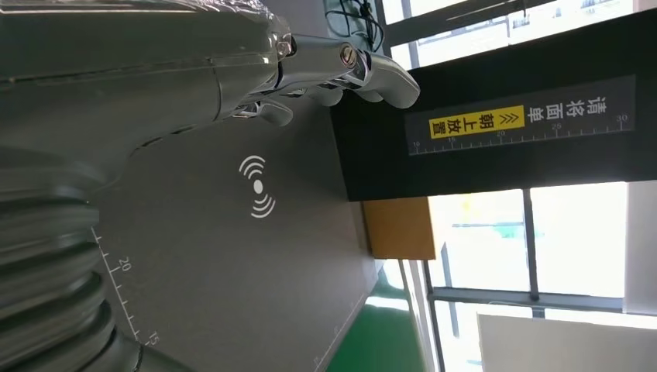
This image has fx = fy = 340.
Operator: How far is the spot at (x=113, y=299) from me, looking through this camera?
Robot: approx. 16.3 cm
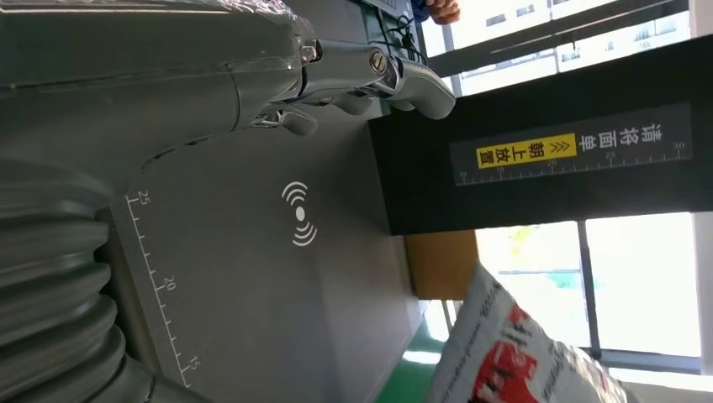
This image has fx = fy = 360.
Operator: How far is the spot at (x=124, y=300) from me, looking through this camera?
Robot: approx. 16.2 cm
